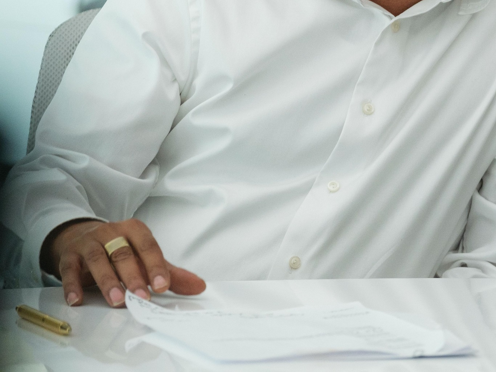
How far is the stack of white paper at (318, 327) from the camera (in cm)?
225.6
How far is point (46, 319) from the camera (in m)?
2.28
